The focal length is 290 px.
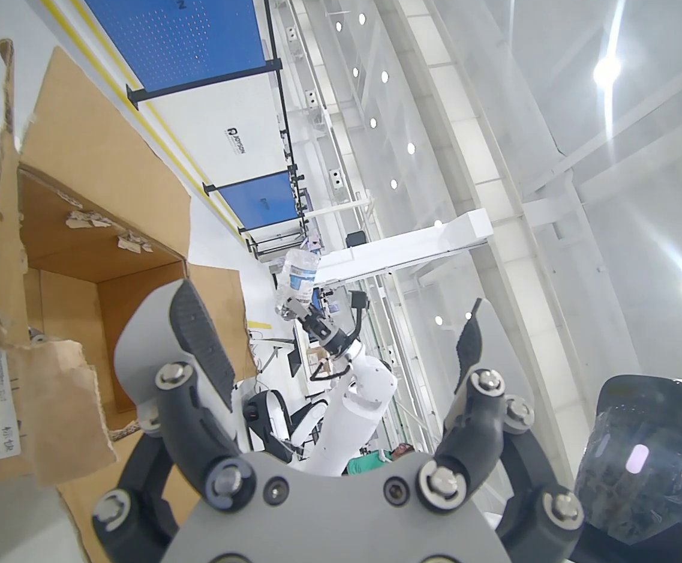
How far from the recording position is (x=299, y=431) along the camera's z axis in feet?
9.391

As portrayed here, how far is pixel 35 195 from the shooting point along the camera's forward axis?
0.246 meters

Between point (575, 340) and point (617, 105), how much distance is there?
353.0 centimetres

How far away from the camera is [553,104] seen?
4004mm

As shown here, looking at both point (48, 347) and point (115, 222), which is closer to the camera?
point (48, 347)

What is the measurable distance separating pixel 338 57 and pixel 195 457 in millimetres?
9742

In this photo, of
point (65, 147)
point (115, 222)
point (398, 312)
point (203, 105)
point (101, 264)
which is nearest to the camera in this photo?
point (65, 147)

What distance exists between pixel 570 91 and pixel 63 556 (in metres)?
5.710

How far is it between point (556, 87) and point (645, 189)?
1.860 m

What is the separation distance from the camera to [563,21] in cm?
348.8

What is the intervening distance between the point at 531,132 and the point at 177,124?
494.9cm

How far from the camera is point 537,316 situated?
182.51 inches

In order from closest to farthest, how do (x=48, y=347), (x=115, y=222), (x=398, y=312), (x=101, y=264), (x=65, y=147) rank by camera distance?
(x=48, y=347), (x=65, y=147), (x=115, y=222), (x=101, y=264), (x=398, y=312)

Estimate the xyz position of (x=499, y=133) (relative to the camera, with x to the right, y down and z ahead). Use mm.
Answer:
(2745, -2564, 4930)

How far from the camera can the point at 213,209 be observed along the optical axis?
3622 millimetres

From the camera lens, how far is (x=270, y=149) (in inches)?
119.64

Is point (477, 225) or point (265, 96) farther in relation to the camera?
point (477, 225)

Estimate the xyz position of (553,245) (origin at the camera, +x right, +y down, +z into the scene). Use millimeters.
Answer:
(3528, -596, 4708)

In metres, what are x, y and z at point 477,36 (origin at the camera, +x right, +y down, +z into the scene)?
(2.319, -4.184, 4.728)

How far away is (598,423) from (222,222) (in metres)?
4.111

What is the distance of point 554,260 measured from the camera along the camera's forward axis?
186.82 inches

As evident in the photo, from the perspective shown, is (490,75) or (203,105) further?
(490,75)

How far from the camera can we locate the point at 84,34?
1.556 metres
